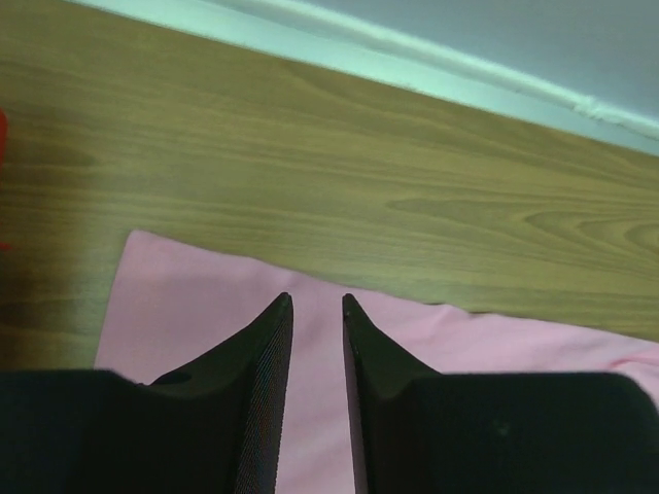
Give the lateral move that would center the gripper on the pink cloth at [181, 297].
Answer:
66 mm to the left
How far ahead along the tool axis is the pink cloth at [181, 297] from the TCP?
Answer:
26 mm
